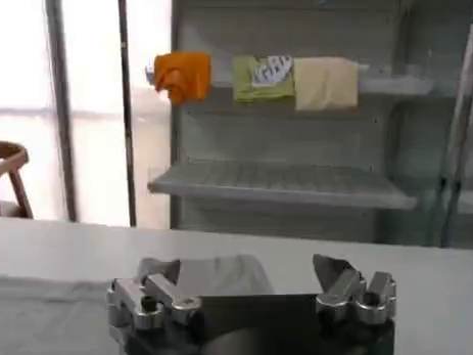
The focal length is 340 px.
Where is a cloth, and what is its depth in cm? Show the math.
Location: (183, 70)
Opposite edges: (154, 78), (209, 78)
Apparent span = 209 - 154 = 55 px
Actual span ≈ 18.0 cm
Depth = focal length * actual span / apparent span = 340 * 18.0 / 55 = 111.3 cm
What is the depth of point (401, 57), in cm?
130.8
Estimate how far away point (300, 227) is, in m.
1.514
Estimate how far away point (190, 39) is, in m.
1.408
